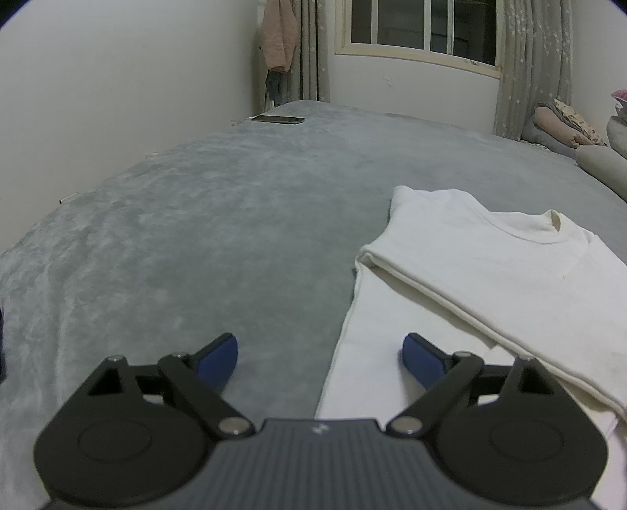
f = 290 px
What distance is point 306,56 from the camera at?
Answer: Roughly 1.79 m
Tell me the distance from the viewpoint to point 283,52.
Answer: Roughly 1.62 m
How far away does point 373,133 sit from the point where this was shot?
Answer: Roughly 0.71 m
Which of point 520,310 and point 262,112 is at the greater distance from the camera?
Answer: Point 262,112
